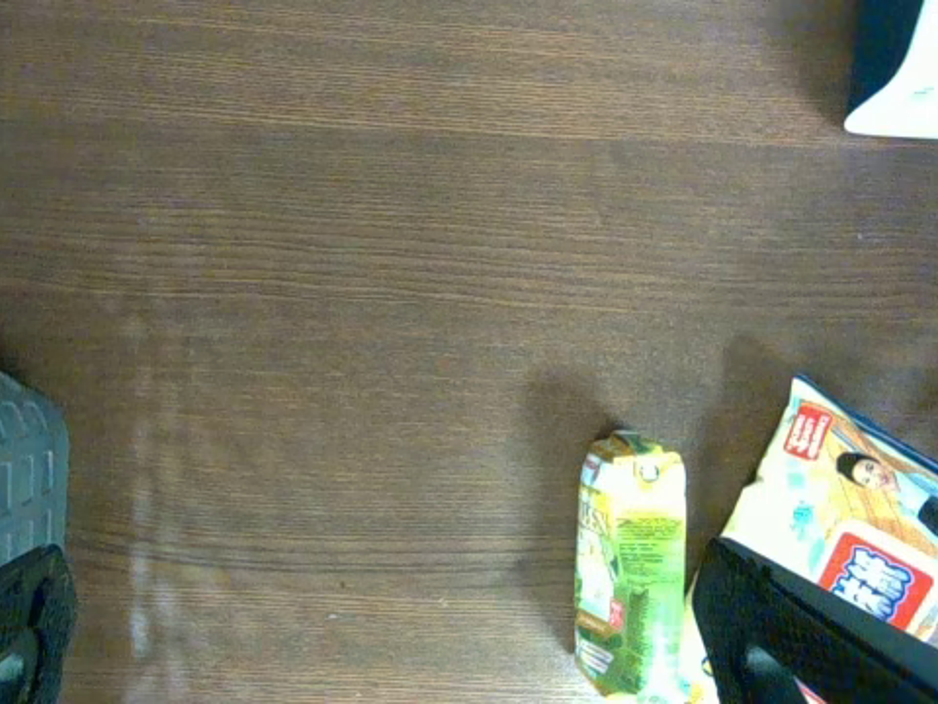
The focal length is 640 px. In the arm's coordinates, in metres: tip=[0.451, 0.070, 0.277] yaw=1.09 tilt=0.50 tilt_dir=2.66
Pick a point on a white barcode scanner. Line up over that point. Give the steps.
White barcode scanner: at (931, 71)
Going straight down, the gripper lands at: (388, 430)
Error right in the image: about 0.289 m
Error up in the image: about 0.197 m
Image right, in the arm's axes = (cos(yaw), sin(yaw)) = (cos(1.09), sin(1.09)) = (0.462, 0.887)
Image up, in the arm's axes = (-sin(yaw), cos(yaw)) = (-0.887, 0.462)
Move = error right * image right + error up * image up = 0.289 * (0.462, 0.887) + 0.197 * (-0.887, 0.462) = (-0.041, 0.347) m
Goal = tip + move = (0.451, 0.070) + (-0.041, 0.347) = (0.410, 0.417) m
Length of the move = sqrt((-0.041)^2 + 0.347^2) = 0.349 m
Lined up already (within 0.02 m)? 0.349 >= 0.02, so no
